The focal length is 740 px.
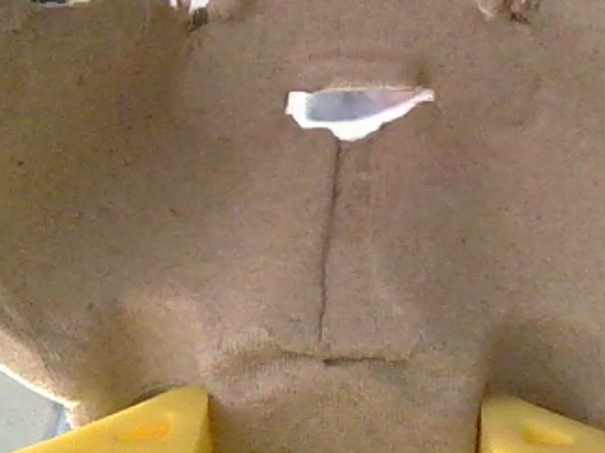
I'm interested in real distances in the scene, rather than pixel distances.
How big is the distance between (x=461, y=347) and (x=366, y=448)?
16 millimetres

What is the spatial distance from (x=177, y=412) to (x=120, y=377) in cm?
1.3

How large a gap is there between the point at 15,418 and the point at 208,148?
81.1 cm

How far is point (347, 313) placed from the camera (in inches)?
3.34

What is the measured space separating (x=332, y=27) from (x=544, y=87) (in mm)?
29

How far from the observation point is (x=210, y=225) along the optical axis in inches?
3.74

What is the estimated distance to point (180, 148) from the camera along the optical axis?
10.0 centimetres

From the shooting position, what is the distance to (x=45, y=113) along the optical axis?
0.086m

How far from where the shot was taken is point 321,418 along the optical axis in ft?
0.283

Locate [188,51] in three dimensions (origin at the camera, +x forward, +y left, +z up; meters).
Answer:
(0.098, 0.015, 0.024)

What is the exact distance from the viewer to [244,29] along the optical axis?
0.095 metres

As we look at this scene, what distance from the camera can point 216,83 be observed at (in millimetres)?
99

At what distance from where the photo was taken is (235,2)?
3.68 inches

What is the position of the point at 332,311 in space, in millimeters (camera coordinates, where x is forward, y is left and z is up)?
(85, -3, -10)

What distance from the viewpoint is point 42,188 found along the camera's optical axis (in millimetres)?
89

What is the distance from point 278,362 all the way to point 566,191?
42mm

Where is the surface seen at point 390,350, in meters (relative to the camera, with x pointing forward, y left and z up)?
(0.083, -0.010, -0.014)
